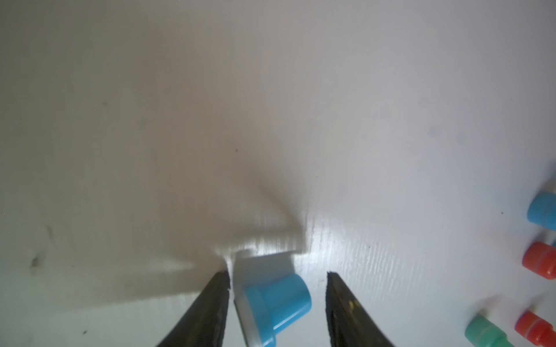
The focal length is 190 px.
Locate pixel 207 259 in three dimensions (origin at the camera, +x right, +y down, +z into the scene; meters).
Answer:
(-0.033, 0.038, 0.092)

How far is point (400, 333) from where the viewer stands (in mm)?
151

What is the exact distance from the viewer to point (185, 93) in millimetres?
71

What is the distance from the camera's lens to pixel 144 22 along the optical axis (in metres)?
0.063

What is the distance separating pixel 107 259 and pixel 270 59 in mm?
100

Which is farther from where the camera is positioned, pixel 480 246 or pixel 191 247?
pixel 480 246

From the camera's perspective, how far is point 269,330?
8.0 centimetres

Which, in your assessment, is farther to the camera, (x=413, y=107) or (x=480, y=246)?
(x=480, y=246)

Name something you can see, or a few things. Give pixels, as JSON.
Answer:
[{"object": "blue stamp", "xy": [272, 300]}]

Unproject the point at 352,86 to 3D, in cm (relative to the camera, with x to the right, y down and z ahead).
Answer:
(3.4, -3.6, 8.6)

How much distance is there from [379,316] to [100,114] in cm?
19.0

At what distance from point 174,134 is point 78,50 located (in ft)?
0.113

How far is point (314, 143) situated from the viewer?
0.292 feet

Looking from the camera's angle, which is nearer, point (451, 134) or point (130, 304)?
point (130, 304)

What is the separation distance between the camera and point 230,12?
0.223ft

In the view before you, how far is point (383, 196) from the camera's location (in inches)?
4.27

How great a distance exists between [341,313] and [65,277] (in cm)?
10.8

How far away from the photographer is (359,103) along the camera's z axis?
8.9cm
